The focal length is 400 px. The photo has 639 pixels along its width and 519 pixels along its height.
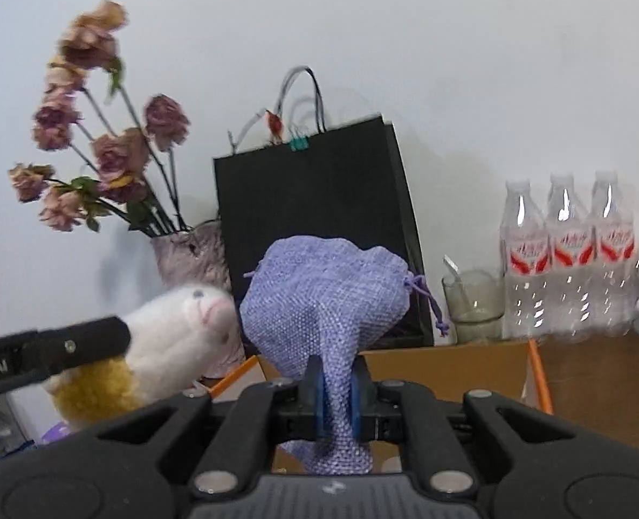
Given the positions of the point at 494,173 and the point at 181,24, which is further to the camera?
the point at 181,24

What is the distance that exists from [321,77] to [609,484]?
60.9 cm

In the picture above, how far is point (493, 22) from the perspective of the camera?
45.4 centimetres

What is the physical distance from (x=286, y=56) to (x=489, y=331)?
1.670ft

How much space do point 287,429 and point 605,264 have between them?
510mm

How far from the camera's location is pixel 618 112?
41.7 centimetres

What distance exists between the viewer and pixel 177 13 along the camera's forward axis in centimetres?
62.3

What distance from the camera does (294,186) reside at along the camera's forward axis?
0.511 m

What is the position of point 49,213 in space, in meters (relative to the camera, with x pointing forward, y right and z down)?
(0.494, -0.400, -0.071)

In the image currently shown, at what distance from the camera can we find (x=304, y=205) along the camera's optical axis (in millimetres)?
509

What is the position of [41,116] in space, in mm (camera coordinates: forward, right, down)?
(419, -375, -193)

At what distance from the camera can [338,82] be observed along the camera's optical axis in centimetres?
55.8

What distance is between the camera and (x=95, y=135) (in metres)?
0.755

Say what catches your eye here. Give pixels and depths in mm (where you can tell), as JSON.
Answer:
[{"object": "lavender drawstring pouch", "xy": [328, 302], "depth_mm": 143}, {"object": "cardboard box", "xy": [447, 366], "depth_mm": 407}, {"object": "glass cup", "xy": [473, 306]}]

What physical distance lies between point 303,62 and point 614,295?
0.569m

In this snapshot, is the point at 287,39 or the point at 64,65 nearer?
the point at 64,65

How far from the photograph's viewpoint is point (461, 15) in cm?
46.8

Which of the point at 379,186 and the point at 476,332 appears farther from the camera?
the point at 476,332
